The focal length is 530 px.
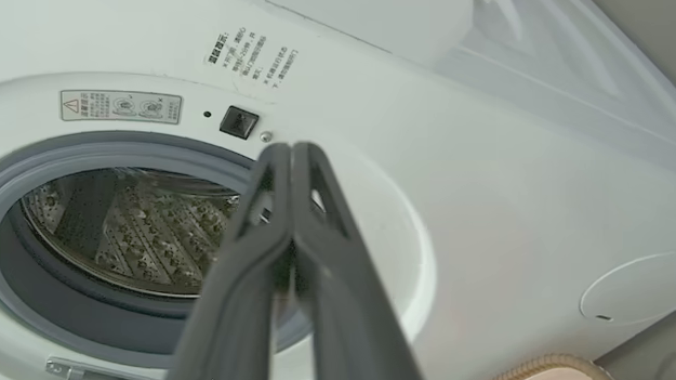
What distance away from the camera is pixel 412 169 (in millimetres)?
382

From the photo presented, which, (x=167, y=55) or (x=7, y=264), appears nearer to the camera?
(x=167, y=55)

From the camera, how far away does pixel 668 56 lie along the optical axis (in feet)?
2.160

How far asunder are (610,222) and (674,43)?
34.8 centimetres

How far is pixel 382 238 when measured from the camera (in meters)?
0.470

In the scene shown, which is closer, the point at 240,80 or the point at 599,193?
the point at 240,80

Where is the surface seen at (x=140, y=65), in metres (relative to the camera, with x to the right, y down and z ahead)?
(-0.119, -0.074, 0.304)

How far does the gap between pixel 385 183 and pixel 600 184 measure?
0.156 metres

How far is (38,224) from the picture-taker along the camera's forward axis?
56.6 cm

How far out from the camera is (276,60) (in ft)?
1.015

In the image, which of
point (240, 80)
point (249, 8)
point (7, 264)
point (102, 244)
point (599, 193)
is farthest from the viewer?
point (102, 244)

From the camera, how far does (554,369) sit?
0.504m

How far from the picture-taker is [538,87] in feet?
1.307

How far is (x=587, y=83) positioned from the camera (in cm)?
46.4

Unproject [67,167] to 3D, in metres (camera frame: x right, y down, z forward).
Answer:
(-0.202, -0.016, 0.382)

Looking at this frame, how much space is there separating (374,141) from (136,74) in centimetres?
16.0

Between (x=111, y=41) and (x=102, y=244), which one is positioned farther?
(x=102, y=244)

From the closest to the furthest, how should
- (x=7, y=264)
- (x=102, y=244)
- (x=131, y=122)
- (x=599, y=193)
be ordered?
1. (x=131, y=122)
2. (x=599, y=193)
3. (x=7, y=264)
4. (x=102, y=244)

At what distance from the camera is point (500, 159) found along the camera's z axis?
38.2 centimetres

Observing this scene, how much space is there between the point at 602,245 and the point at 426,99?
22.4 cm

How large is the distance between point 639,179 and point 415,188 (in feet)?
0.541

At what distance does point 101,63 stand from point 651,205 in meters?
0.412

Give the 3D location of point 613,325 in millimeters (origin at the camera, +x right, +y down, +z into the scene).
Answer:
(265, 129, 556)
